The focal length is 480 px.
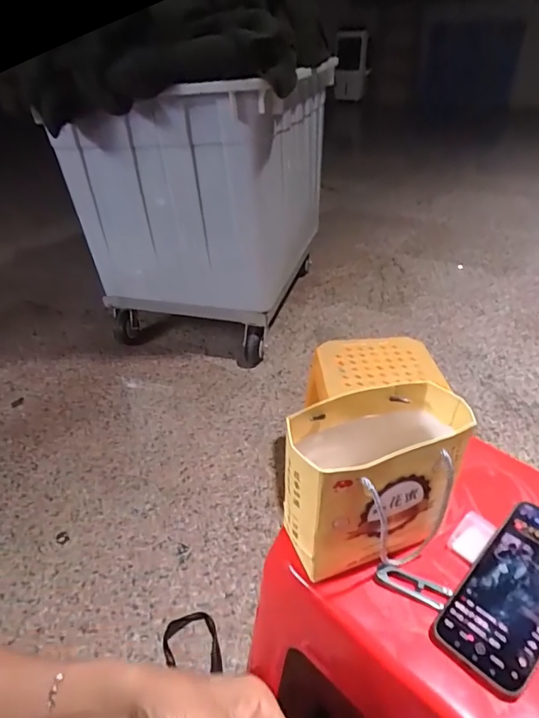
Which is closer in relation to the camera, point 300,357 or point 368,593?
point 368,593

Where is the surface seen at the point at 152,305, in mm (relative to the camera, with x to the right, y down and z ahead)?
(-358, -164, 1482)

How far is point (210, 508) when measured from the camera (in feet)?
3.629

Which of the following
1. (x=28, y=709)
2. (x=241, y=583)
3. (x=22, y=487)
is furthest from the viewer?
(x=22, y=487)

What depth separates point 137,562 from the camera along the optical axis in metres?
0.994

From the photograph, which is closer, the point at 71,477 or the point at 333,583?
the point at 333,583

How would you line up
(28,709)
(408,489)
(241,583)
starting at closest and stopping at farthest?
(28,709), (408,489), (241,583)

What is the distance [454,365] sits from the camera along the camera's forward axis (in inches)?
59.25

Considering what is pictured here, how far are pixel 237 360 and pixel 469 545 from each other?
1.125 metres

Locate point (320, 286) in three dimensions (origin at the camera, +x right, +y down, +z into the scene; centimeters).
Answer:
(19.4, -27.8, 185.3)

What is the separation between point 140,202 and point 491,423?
3.600ft

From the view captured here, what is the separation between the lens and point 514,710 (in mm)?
372

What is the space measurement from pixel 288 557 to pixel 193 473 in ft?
2.380

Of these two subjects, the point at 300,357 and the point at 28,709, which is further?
the point at 300,357

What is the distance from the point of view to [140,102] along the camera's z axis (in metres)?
1.034

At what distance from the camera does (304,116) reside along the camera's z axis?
1.404m

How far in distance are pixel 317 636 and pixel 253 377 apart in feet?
3.376

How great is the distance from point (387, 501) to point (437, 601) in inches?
4.32

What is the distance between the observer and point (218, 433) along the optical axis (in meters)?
1.287

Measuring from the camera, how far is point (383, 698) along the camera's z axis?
0.457m

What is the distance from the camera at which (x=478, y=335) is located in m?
1.623

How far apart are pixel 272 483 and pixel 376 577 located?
0.703m

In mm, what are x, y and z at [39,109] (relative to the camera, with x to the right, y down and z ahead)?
(-525, -568, 1102)
